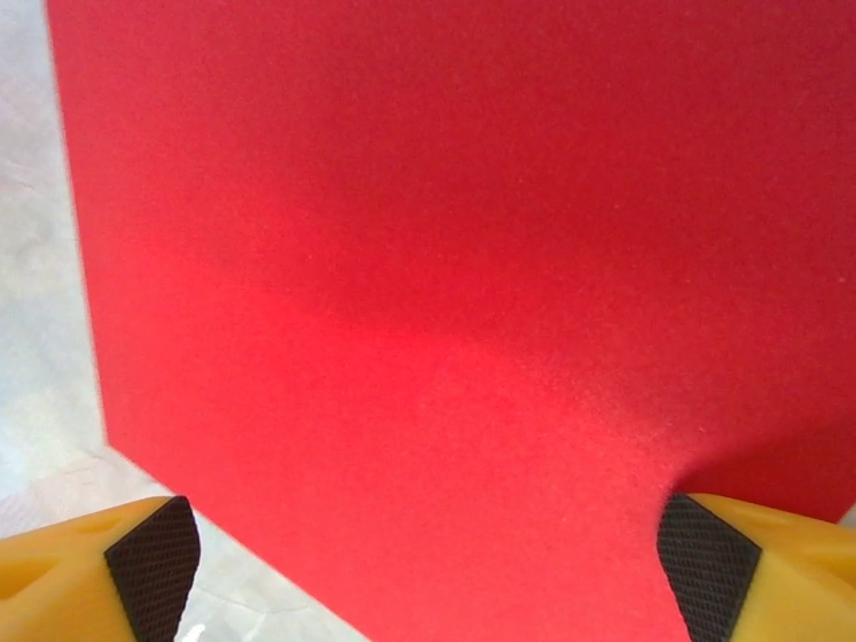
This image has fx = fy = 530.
The left-right offset of the red paper sheet @ [456, 280] with respect to the end effector is 0.5 centimetres right.
Projected onto the approach axis, the distance from the fingertips to the red paper sheet @ [456, 280] comes to 2.1 centimetres.
In the camera picture, the jaws need to travel toward the red paper sheet @ [456, 280] by going up.
